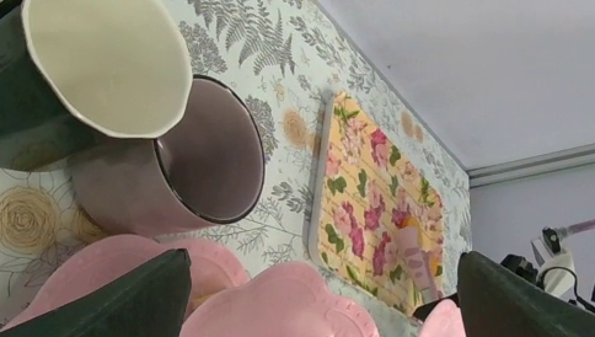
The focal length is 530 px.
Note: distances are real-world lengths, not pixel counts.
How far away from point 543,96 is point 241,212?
63.1 cm

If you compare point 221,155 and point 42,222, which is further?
point 221,155

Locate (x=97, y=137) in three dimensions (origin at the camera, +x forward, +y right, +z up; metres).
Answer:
(0.229, -0.084, 0.013)

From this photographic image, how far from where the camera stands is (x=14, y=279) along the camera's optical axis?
0.957 ft

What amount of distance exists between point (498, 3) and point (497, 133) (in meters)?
0.30

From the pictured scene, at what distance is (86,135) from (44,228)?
11.2 centimetres

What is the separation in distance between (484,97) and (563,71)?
117 mm

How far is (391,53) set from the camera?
733 millimetres

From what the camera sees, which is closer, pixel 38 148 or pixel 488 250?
pixel 38 148

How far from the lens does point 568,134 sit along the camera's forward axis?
870 millimetres

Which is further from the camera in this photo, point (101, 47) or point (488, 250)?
point (488, 250)

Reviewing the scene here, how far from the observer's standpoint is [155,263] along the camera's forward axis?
0.420 feet

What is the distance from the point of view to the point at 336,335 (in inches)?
12.47

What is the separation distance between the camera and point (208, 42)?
18.24 inches

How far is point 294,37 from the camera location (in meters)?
0.58

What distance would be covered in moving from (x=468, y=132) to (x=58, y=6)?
0.76 metres

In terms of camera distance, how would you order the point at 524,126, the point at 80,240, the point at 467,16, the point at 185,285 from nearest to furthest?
1. the point at 185,285
2. the point at 80,240
3. the point at 467,16
4. the point at 524,126

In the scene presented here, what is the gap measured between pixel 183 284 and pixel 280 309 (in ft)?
0.48

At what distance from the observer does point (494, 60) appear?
0.73m

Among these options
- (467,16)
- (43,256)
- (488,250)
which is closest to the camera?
(43,256)

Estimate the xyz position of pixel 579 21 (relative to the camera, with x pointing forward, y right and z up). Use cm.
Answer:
(64.6, 35.5, 18.5)

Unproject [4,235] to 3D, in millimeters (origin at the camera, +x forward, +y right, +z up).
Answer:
(294, -158, -37)

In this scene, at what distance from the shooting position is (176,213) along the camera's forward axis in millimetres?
296
